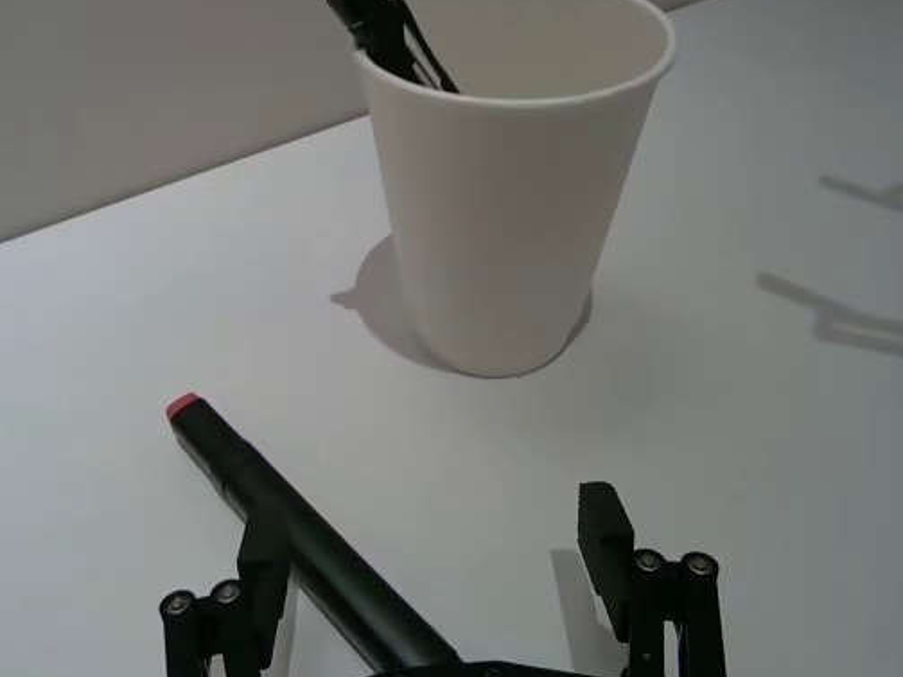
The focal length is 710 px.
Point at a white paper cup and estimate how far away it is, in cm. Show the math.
Pixel: (510, 205)
Endpoints: (371, 118), (616, 206)
Apparent span = √((616 − 371)² + (206 − 118)²) = 260 px
Actual span ≈ 7.8 cm
Depth = focal length × actual span / apparent span = 710 × 7.8 / 260 = 21.3 cm
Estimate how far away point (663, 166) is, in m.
0.352
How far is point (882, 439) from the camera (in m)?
0.222
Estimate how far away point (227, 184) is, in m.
0.349
